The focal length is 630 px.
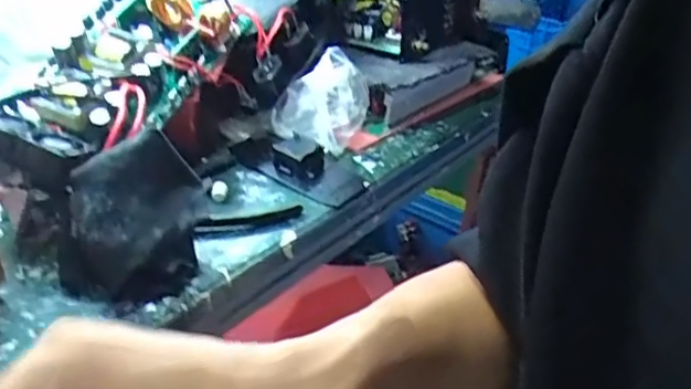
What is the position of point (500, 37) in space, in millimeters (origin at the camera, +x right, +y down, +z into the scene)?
(193, -196, 786)

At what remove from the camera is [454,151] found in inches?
26.68

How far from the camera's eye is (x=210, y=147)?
0.650 meters

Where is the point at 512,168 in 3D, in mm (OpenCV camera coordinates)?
(90, -14, 339)

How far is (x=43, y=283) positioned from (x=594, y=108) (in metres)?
0.386

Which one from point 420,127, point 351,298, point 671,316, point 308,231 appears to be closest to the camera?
point 671,316

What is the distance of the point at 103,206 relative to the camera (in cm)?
43.0

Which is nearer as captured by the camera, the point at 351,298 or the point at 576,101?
the point at 576,101

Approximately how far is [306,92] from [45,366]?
1.451 feet

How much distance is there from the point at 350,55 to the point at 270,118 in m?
0.099

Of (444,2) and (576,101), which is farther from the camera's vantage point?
(444,2)

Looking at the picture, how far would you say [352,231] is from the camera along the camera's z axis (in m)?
0.588

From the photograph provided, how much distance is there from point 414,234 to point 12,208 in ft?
3.345

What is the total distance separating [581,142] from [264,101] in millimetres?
394

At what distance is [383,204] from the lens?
0.604m

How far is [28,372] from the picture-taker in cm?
18.7

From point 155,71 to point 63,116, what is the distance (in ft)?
0.284

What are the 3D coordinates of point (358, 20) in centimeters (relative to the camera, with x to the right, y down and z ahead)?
(1.3, -18.2, 66.1)

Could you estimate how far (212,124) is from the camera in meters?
0.620

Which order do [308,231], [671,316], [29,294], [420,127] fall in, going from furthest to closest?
1. [420,127]
2. [308,231]
3. [29,294]
4. [671,316]

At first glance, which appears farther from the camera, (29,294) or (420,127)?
(420,127)

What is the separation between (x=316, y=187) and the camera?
1.830 feet

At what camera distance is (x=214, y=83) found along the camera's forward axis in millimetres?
591
